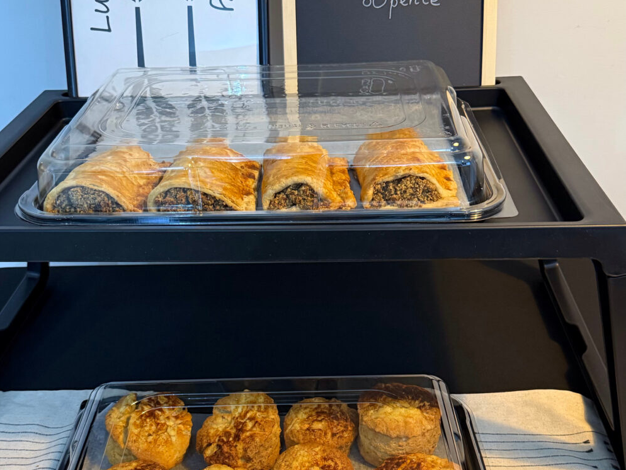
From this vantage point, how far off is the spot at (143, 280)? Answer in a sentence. I'd estimate 1.210 m.
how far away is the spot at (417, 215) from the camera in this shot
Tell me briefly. Around 0.832 m.
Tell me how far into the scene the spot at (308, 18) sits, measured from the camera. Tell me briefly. 1.122 m.
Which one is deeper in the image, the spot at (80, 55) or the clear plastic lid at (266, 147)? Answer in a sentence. It would be the spot at (80, 55).
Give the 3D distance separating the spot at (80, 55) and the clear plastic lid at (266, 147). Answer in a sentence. That's roughly 0.321 m.
